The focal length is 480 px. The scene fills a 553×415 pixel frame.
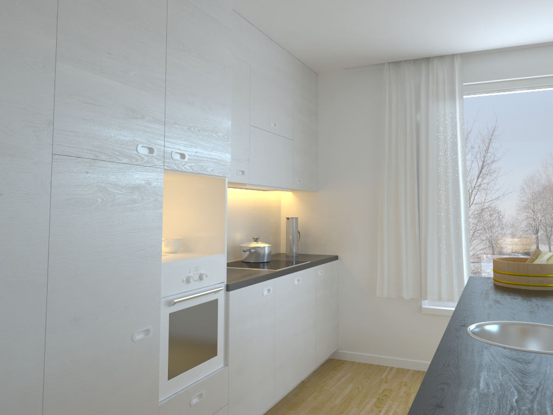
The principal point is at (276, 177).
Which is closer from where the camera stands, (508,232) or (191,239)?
(191,239)

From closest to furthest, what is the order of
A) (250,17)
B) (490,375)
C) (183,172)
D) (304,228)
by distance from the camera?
(490,375) → (183,172) → (250,17) → (304,228)

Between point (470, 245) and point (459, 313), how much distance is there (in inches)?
92.9

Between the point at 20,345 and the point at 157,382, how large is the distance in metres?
0.76

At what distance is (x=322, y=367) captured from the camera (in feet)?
13.7

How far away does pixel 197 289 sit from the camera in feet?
7.95

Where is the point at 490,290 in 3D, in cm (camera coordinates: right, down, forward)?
(111, 59, 248)

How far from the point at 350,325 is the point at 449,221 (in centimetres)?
132

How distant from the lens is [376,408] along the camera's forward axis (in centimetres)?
331

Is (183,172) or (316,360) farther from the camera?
(316,360)

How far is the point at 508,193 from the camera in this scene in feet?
13.1

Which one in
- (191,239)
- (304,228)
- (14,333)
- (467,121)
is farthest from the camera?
(304,228)

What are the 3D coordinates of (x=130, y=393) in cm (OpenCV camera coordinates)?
(-59, 88, 194)

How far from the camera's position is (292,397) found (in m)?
3.49

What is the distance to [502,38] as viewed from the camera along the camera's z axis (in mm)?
3702

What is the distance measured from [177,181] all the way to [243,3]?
124cm

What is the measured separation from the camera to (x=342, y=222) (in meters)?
4.49

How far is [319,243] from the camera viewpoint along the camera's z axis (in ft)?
15.0

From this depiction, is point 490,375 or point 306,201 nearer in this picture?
point 490,375

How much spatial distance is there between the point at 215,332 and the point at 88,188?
46.3 inches

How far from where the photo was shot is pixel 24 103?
1.54m

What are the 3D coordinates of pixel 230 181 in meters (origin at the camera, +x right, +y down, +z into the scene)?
(-0.30, 0.03, 3.14)

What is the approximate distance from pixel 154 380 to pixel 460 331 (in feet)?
4.24
